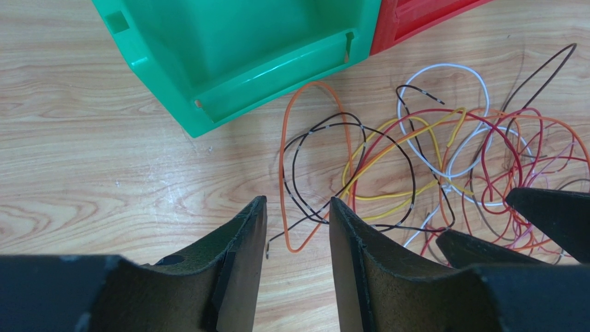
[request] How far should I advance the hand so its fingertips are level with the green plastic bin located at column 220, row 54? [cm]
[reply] About 9.8 centimetres, forward only.
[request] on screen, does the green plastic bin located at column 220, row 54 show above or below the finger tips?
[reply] In the shot, the green plastic bin located at column 220, row 54 is above the finger tips.
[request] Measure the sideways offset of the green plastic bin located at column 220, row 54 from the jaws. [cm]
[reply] Roughly 5.1 centimetres left.
